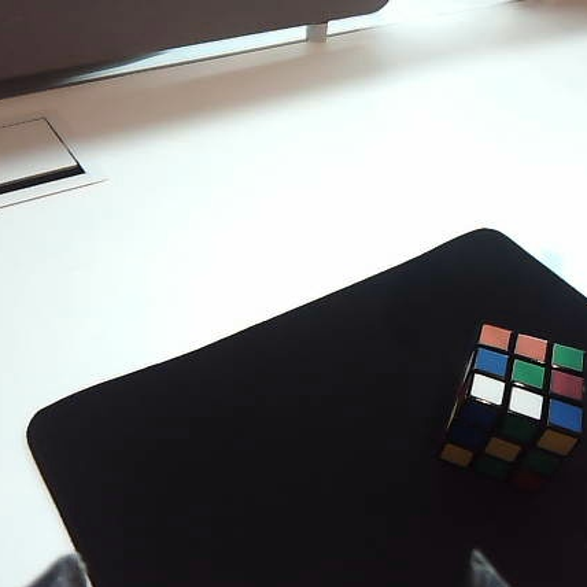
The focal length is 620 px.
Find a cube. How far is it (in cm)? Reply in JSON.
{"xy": [514, 428], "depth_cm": 30.6}
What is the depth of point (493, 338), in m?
0.333
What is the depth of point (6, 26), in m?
0.506
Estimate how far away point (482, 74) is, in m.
0.694
